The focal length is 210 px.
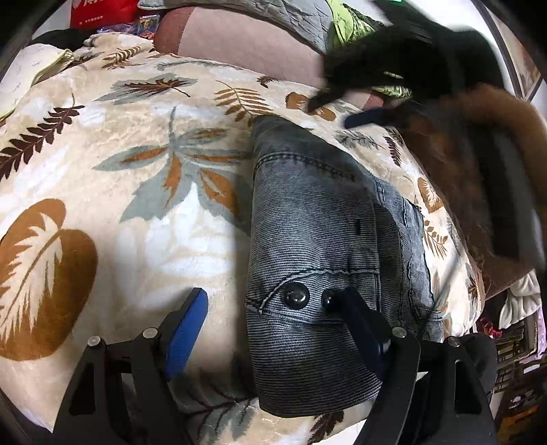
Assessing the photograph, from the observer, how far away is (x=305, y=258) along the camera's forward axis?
0.360ft

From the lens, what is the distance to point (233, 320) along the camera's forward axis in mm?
118

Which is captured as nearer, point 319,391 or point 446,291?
point 319,391

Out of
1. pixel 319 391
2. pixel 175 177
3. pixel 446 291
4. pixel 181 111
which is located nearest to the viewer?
pixel 319 391

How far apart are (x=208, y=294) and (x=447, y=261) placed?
1.324ft

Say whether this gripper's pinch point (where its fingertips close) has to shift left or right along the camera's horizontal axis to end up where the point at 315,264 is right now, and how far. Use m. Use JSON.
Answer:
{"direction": "right", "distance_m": 0.023}

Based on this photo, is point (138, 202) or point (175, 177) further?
point (175, 177)

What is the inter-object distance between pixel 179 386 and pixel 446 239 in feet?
1.634

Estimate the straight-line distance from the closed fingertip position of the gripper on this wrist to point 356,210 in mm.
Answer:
79

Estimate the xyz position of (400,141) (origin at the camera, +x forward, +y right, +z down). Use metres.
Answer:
(0.578, 0.445, -0.328)

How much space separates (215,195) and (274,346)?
121mm

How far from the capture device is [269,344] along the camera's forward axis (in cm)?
9.4

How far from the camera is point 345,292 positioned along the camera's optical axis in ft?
0.335

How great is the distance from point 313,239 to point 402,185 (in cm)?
28.3

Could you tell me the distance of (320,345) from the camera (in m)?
0.094

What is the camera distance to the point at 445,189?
0.517 m

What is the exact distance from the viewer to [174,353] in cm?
6.5

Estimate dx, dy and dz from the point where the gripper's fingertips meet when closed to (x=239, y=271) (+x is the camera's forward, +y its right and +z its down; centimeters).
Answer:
(0.7, -2.2, -1.1)

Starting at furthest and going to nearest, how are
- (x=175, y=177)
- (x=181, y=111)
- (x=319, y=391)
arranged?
(x=181, y=111) > (x=175, y=177) > (x=319, y=391)

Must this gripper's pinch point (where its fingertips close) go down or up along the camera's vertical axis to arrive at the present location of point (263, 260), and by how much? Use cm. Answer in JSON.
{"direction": "up", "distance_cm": 2.2}

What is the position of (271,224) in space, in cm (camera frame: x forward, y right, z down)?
(11.8, 0.0, -0.6)

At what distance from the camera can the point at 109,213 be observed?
0.378 ft

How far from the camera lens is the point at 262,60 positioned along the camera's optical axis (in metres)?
0.430

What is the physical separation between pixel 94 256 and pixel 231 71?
0.447 m

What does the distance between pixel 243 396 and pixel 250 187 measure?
0.536 feet

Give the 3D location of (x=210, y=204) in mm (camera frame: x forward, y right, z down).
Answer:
(157, -48, -24)

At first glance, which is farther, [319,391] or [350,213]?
[350,213]
